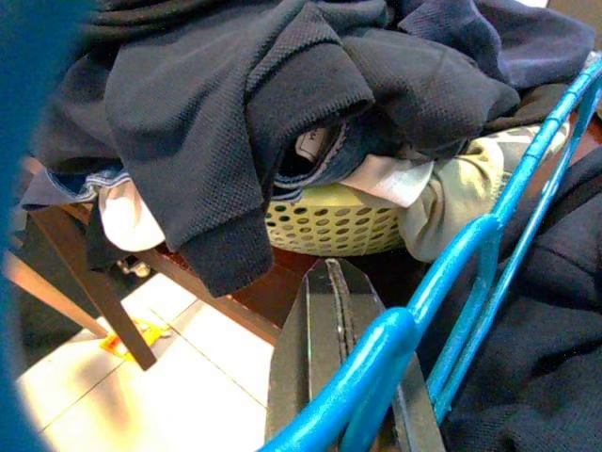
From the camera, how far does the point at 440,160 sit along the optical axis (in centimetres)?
17.3

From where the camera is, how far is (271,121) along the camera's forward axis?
0.353 ft

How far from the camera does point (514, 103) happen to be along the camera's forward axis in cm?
21.0

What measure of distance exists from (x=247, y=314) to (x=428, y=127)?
0.19 m

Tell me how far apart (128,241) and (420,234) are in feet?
0.56

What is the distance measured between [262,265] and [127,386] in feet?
3.26

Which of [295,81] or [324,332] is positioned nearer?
[324,332]

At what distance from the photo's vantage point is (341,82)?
0.11 metres

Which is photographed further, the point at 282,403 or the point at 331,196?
the point at 331,196

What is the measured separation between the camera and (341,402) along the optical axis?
0.05 m

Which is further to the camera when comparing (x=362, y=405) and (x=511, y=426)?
(x=511, y=426)

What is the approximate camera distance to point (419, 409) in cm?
6.5

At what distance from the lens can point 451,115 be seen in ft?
0.35

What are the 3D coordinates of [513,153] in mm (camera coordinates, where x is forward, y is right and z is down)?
(182, 102, -32)

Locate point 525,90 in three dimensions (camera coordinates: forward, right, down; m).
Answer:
(0.229, 0.135, -0.078)

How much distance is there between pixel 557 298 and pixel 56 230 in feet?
2.46

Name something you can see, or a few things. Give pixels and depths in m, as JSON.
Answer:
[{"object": "blue bars", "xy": [443, 273], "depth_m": 0.077}, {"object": "yellow perforated basket", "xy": [330, 221], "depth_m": 0.204}]

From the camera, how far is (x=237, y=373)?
0.93m
